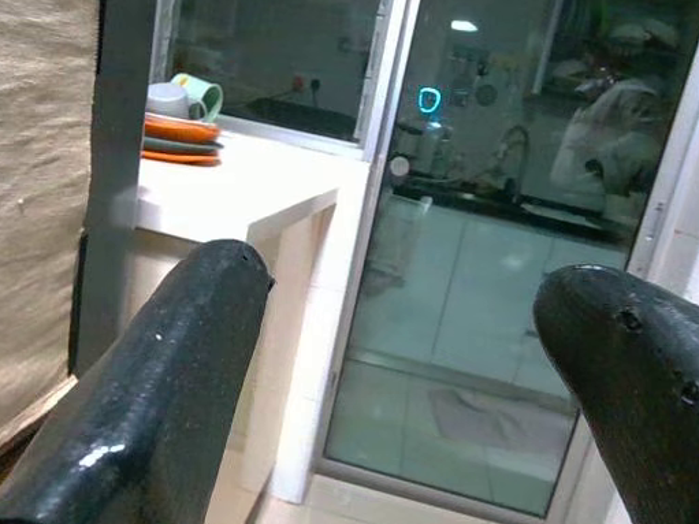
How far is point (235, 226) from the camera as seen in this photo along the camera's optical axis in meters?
0.60

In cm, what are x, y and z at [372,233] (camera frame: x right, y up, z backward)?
(5.0, 6.3, -121.3)

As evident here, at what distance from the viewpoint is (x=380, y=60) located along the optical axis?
1.02 meters

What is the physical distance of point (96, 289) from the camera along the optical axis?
0.45 metres

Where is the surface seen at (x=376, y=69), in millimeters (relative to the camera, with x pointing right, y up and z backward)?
(50, 361, -1022)

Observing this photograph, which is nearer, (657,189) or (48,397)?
(48,397)

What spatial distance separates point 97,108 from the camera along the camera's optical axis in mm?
397

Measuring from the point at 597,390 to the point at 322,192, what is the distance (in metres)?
0.86

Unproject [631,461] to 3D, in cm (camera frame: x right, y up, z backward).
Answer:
(3.9, -2.8, -7.7)

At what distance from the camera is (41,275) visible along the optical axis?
0.38 meters

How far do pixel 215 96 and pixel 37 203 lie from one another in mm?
648

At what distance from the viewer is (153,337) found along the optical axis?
6.7cm

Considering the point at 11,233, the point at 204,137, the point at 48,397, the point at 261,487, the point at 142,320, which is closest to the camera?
the point at 142,320

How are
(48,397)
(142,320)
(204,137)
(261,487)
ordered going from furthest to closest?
(261,487)
(204,137)
(48,397)
(142,320)

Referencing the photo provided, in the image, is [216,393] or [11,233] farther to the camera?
[11,233]

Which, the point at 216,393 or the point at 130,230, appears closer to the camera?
the point at 216,393

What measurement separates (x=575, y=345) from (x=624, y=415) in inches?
0.56

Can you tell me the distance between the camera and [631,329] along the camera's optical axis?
0.07 m

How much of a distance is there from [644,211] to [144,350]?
3.641ft

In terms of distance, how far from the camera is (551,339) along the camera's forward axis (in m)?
0.10

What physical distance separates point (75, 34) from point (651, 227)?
3.217ft

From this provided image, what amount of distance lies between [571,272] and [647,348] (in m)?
0.02

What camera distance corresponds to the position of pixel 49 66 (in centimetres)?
34.3
